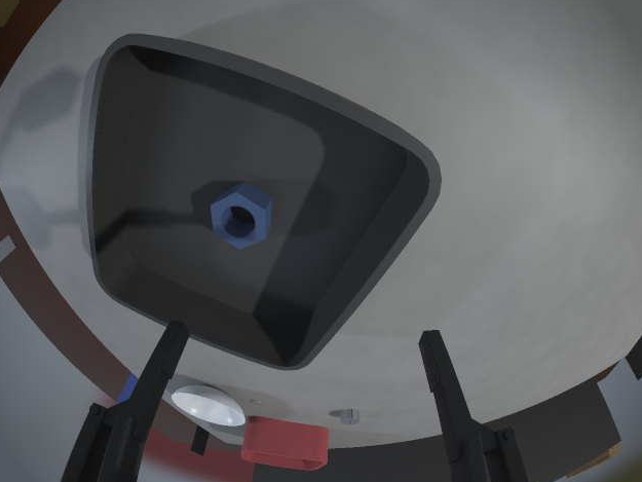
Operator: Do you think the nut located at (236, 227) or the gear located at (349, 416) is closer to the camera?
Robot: nut
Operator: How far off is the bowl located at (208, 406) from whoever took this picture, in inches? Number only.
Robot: 15.6
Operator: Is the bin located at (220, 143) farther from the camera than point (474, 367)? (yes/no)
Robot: No.
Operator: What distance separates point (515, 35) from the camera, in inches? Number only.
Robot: 4.5
